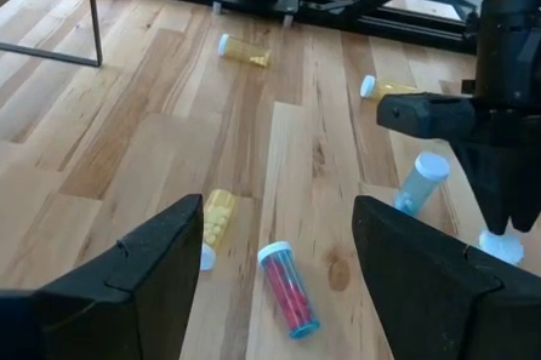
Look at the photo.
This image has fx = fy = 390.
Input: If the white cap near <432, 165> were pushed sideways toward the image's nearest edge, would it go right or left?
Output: right
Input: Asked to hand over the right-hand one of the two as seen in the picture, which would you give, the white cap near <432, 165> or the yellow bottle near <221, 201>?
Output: the white cap
